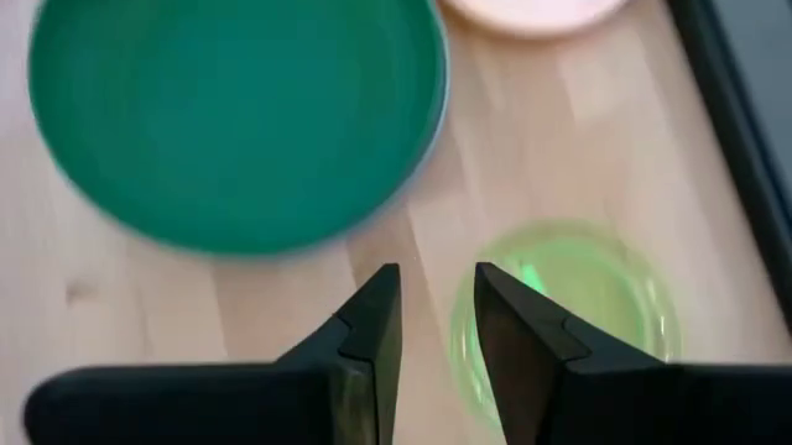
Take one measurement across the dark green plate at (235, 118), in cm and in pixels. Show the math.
Real span ≈ 25.3 cm
Opposite edges: (38, 127), (438, 127)
Apparent span = 438 - 38 = 400 px
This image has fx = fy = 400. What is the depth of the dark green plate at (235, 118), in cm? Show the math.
Depth = focal length * real span / apparent span = 400 * 25.3 / 400 = 25.3 cm
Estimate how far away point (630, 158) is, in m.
0.292
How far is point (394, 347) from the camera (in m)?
0.086
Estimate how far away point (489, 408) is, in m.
0.264
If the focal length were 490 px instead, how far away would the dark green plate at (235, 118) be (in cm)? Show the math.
Depth = focal length * real span / apparent span = 490 * 25.3 / 400 = 31.0 cm
